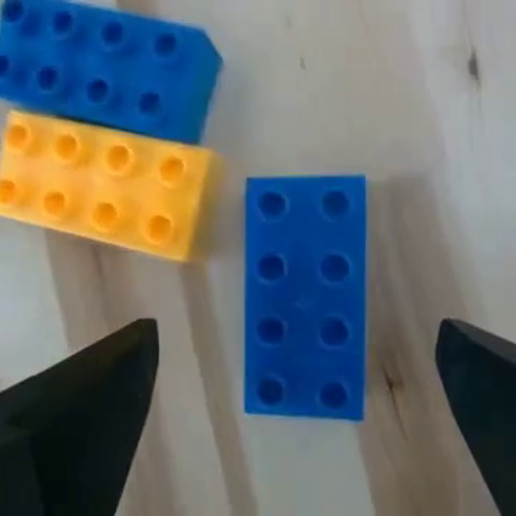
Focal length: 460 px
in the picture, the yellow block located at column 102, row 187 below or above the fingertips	above
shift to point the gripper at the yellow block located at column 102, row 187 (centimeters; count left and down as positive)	[+5.2, -3.0]
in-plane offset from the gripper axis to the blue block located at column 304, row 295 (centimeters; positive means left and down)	[-0.1, -0.8]
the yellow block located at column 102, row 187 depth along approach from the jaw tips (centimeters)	2.8
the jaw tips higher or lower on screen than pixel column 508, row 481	higher
